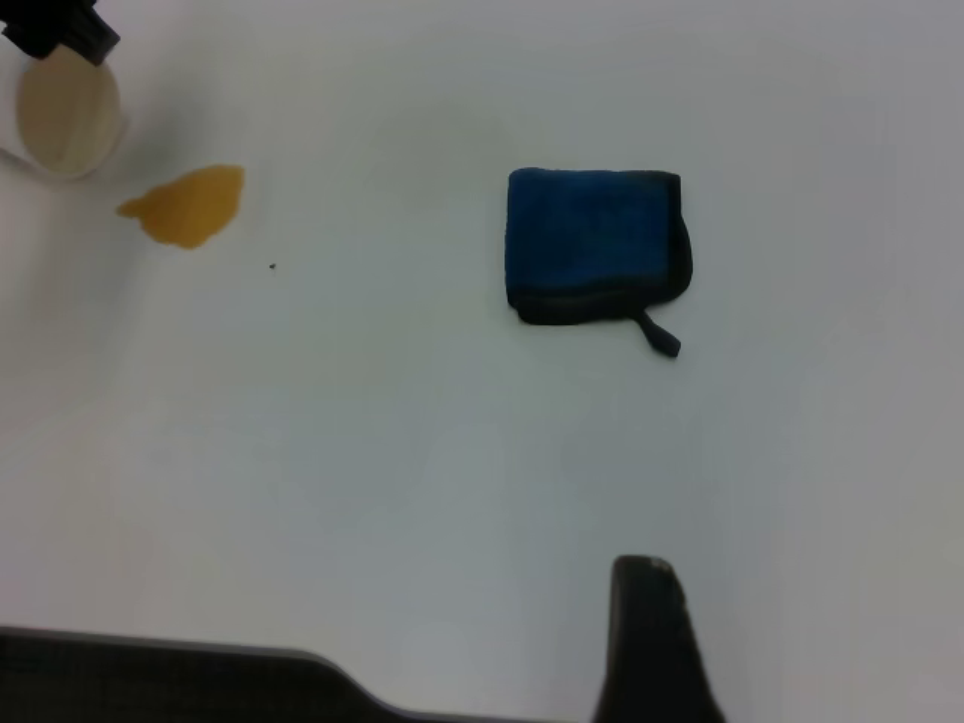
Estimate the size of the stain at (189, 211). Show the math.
Actual size: about 7.1 cm
Edges: (146, 232), (243, 186)
Size in the image = sqrt((243 - 146)^2 + (232 - 186)^2) = 107 px
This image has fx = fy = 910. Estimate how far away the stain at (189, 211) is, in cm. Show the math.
Distance from the camera = focal length * actual size / size in the image = 910 * 7.1 / 107 = 60.4 cm
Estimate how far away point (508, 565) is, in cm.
48.8
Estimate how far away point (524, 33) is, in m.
0.703
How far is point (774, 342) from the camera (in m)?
0.557
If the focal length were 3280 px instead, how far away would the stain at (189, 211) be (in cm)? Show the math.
Distance from the camera = focal length * actual size / size in the image = 3280 * 7.1 / 107 = 217.6 cm
